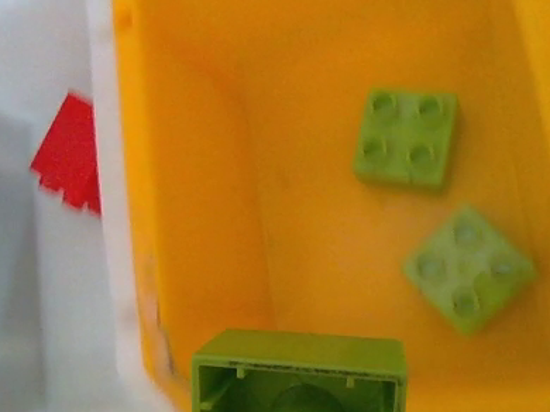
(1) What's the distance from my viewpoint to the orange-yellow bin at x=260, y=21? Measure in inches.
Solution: 8.4in.
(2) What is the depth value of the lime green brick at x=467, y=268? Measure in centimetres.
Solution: 18.0cm.
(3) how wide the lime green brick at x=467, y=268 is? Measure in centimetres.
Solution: 3.2cm.
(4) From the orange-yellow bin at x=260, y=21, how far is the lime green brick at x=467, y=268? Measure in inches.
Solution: 4.8in.
